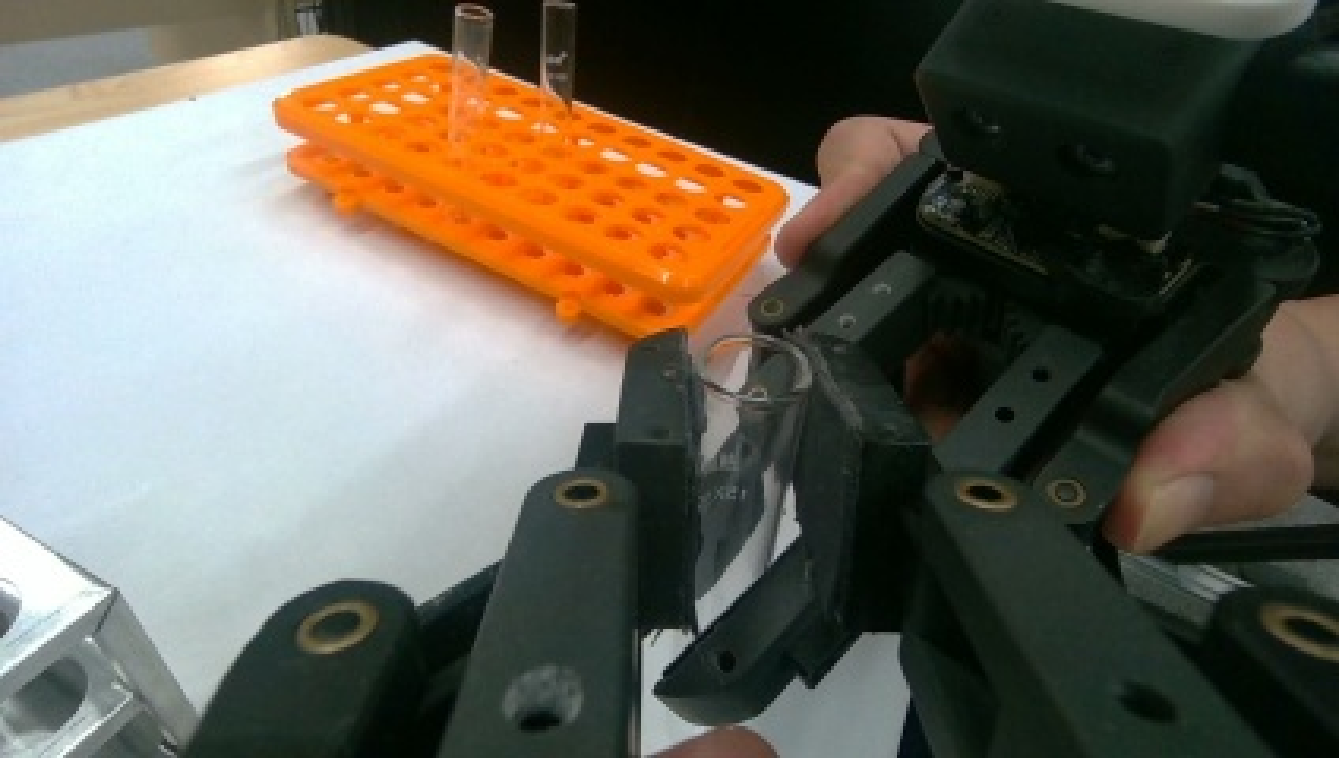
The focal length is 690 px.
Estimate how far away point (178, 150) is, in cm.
37.8
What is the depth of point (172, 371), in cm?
26.1
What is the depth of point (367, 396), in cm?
26.9
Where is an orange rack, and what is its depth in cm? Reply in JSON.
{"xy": [601, 213], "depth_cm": 30.7}
